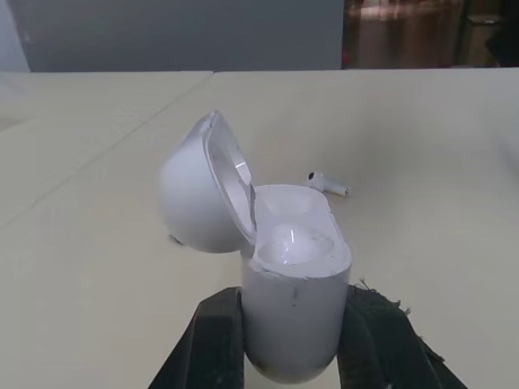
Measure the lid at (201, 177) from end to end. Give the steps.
Physical size: about 2.3 cm
Endpoints: (191, 131), (219, 252)
Size in the image = sqrt((219 - 191)^2 + (252 - 131)^2) = 124 px
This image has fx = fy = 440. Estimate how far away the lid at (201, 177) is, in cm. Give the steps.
Depth = focal length * physical size / size in the image = 440 * 2.3 / 124 = 8.2 cm
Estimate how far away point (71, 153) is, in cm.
38.9
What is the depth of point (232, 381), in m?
0.066
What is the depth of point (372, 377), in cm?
6.8
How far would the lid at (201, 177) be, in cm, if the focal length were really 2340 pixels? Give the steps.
Depth = focal length * physical size / size in the image = 2340 * 2.3 / 124 = 43.4 cm
